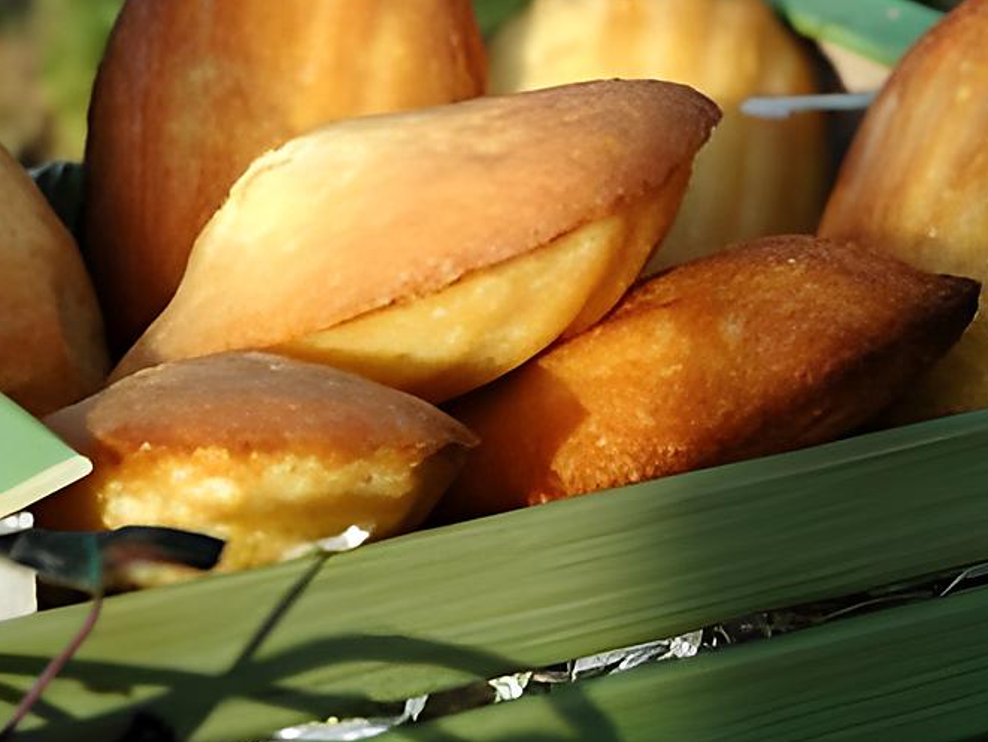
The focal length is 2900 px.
- The ridged madeleine shell at (424, 211) — how long is it in mm? Return JSON.
- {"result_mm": 71}
- the depth at the green wooden crate in mm? Return JSON.
- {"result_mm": 288}
